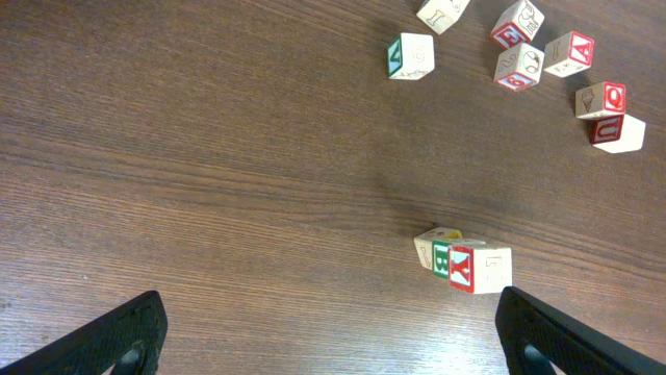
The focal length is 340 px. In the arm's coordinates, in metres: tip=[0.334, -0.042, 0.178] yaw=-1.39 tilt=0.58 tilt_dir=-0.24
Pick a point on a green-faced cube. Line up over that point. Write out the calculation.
Green-faced cube: pixel (410, 51)
Where the gripper would land: (272, 245)
Offset right in the image ~ 0.109 m
Offset up in the image ~ 0.164 m
Image right, in the arm's axes = (cos(yaw), sin(yaw)) = (cos(-1.39), sin(-1.39)) = (0.180, -0.984)
Image up, in the arm's axes = (-sin(yaw), cos(yaw)) = (0.984, 0.180)
Move = offset right * image right + offset up * image up = 0.109 * (0.180, -0.984) + 0.164 * (0.984, 0.180) = (0.181, -0.078) m
Goal = tip + move = (0.334, -0.042) + (0.181, -0.078) = (0.515, -0.120) m
Length of the move = sqrt(0.181**2 + (-0.078)**2) = 0.197 m
Lined up before moving (within 0.02 m)? 0.197 >= 0.02, so no
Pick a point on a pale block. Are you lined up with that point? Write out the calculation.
Pale block: pixel (618, 134)
Where the gripper would land: (272, 245)
Offset right in the image ~ 0.356 m
Offset up in the image ~ 0.111 m
Image right, in the arm's axes = (cos(yaw), sin(yaw)) = (cos(-1.39), sin(-1.39)) = (0.180, -0.984)
Image up, in the arm's axes = (-sin(yaw), cos(yaw)) = (0.984, 0.180)
Move = offset right * image right + offset up * image up = 0.356 * (0.180, -0.984) + 0.111 * (0.984, 0.180) = (0.173, -0.330) m
Goal = tip + move = (0.334, -0.042) + (0.173, -0.330) = (0.507, -0.372) m
Length of the move = sqrt(0.173**2 + (-0.330)**2) = 0.373 m
Lined up (within 0.02 m)? 0.373 >= 0.02, so no
